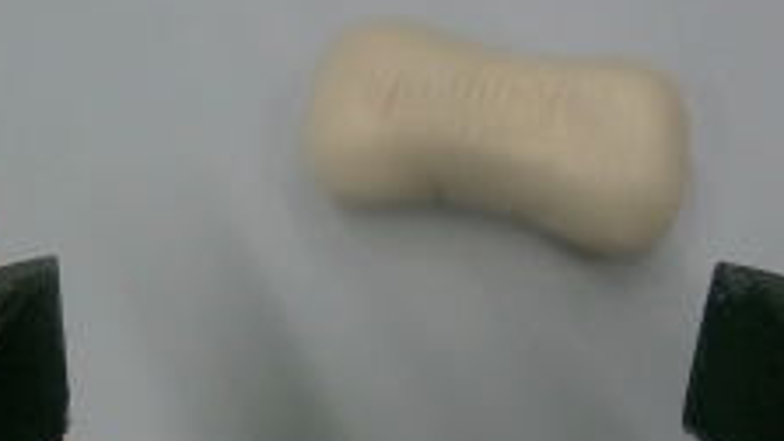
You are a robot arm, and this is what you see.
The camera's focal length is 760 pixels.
Input: What size is the soap bar located at (453, 120) along its longest edge? Use inches. Roughly is fine.
Output: 3 inches.
Input: Am I right that the soap bar located at (453, 120) is wider than 0.87 inches? (Y/N)
Output: Y.
Input: How far is the soap bar located at (453, 120) from me, looking through this camera? Use inches. Roughly is fine.
Output: 7 inches.
